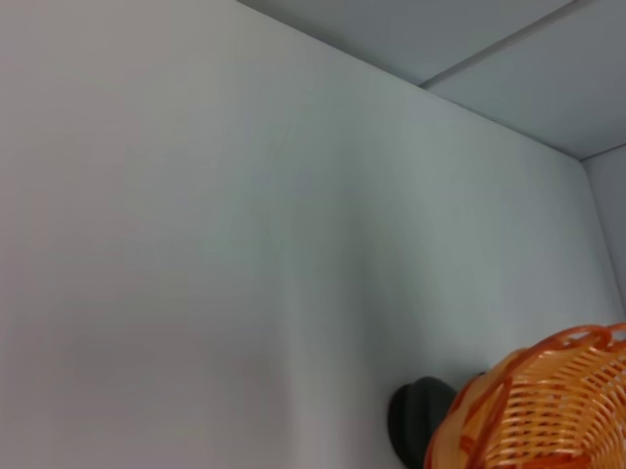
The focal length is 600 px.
In this image, the depth of the spot at (539, 29) is roughly four hundred fifty-seven millimetres.
Weighing the spot at (69, 37) against the spot at (606, 137) for camera distance, the nearer is the spot at (69, 37).
Measured from the camera, the spot at (121, 159) is two hundred ninety-two millimetres away.
In the depth comparison of the spot at (273, 54) and the spot at (51, 396), the closer one is the spot at (51, 396).
The z-distance from the camera to the spot at (315, 206) is three hundred seventy-eight millimetres.
